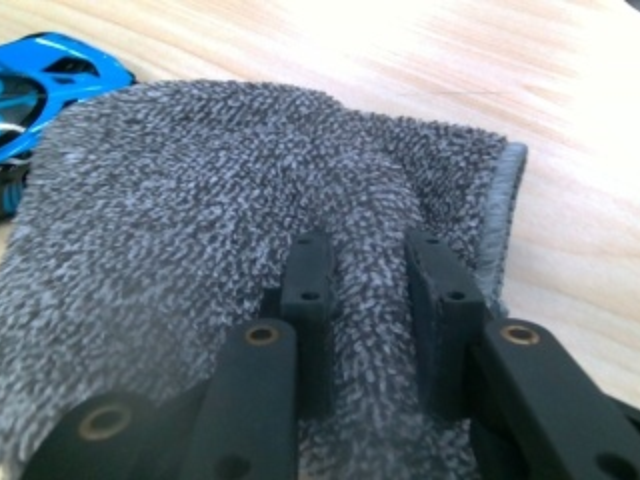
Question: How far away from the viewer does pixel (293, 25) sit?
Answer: 199 millimetres

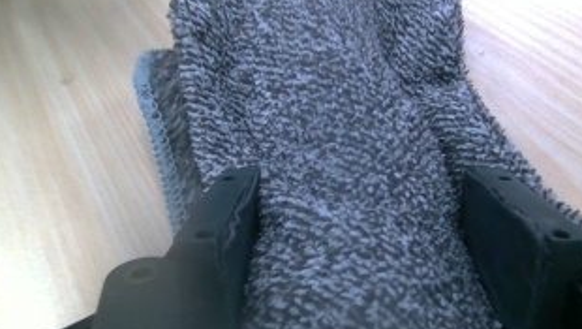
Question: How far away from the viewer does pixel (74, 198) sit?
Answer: 140 millimetres

